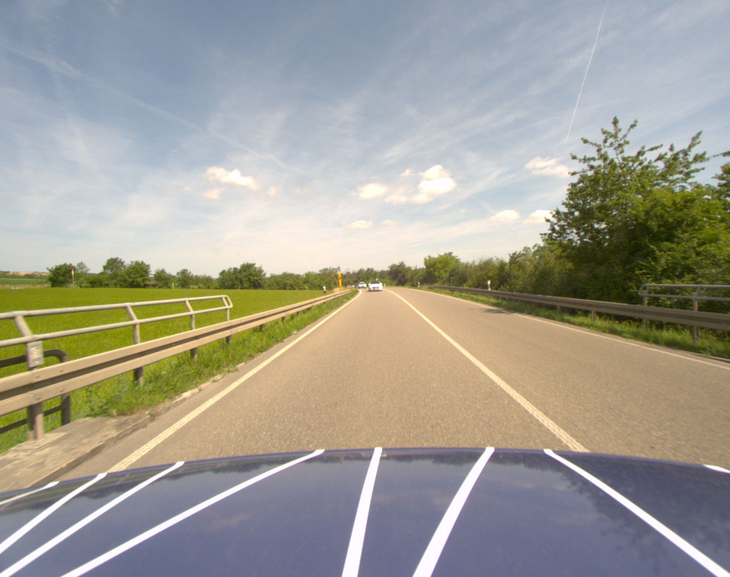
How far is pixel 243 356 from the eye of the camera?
24.0ft

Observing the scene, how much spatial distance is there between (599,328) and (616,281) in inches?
123

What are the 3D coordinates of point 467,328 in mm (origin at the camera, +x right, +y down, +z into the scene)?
(3379, 1298, 10682)

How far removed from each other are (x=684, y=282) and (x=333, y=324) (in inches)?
455

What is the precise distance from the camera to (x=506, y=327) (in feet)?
35.0

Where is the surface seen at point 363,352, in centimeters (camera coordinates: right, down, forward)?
(-1, 148, 766)

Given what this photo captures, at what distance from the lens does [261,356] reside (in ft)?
24.8

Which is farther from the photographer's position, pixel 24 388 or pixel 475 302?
pixel 475 302

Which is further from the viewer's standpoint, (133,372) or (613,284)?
(613,284)

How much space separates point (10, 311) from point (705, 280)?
1798 inches

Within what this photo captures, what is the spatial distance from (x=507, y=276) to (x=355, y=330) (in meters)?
17.5

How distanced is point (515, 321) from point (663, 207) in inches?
230

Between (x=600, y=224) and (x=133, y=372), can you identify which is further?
(x=600, y=224)

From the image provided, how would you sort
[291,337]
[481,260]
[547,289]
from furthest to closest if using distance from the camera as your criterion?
[481,260] → [547,289] → [291,337]

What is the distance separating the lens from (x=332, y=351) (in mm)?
7956

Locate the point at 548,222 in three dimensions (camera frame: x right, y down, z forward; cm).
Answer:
(900, -321, 1568)

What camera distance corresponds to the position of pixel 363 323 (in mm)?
12714

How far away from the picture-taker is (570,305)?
1113 centimetres

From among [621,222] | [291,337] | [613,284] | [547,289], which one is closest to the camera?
[291,337]

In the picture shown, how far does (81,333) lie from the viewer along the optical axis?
19968 millimetres

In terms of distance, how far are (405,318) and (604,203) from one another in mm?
8926

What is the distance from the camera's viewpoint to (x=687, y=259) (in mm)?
9310

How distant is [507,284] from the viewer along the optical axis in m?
23.3
